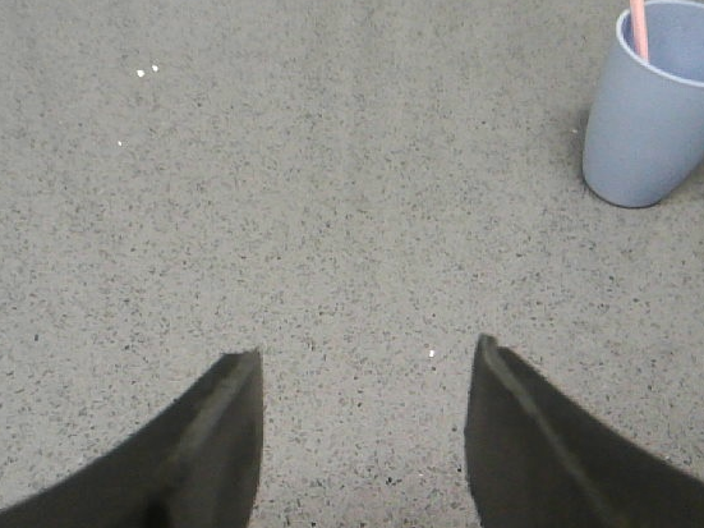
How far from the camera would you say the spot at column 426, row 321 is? 34.6cm
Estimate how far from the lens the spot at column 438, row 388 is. 32.2cm
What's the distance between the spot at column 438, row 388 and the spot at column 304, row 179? 16.5cm
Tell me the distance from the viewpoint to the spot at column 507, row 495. 10.0cm
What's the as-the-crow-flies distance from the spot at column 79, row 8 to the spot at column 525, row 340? 44.8cm
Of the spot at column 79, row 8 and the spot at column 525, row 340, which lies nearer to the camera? the spot at column 525, row 340
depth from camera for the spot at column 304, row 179 40.9cm
